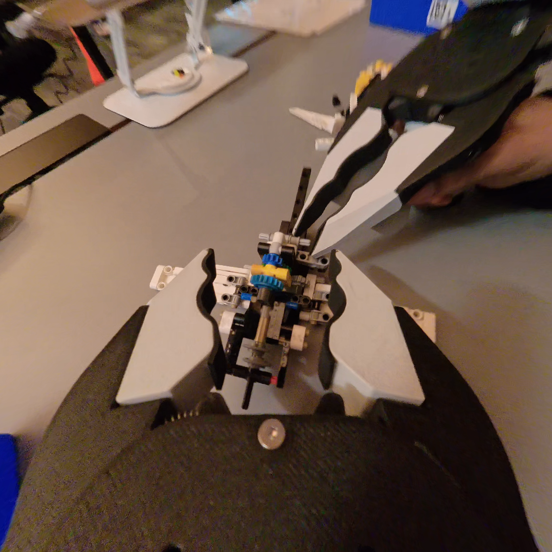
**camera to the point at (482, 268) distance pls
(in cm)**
19 centimeters

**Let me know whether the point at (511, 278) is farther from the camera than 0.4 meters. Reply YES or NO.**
NO

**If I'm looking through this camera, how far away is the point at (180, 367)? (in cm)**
7 centimeters

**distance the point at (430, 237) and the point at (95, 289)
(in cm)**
32 centimeters

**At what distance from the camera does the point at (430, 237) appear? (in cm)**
21 centimeters

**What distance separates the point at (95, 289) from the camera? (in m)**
0.22 meters

